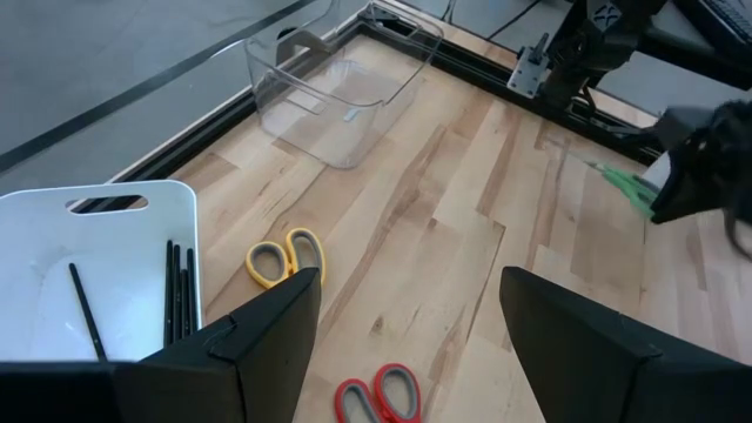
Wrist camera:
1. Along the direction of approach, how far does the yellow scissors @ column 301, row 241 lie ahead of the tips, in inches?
10.6 in
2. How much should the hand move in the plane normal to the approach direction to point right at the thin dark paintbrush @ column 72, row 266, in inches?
left by 11.1 in, then down by 3.9 in
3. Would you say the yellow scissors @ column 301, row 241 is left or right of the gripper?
left
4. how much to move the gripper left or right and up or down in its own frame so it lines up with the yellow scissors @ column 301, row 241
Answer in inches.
left by 3.6 in, then down by 4.2 in
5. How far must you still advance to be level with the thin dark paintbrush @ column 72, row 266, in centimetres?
19.9 cm
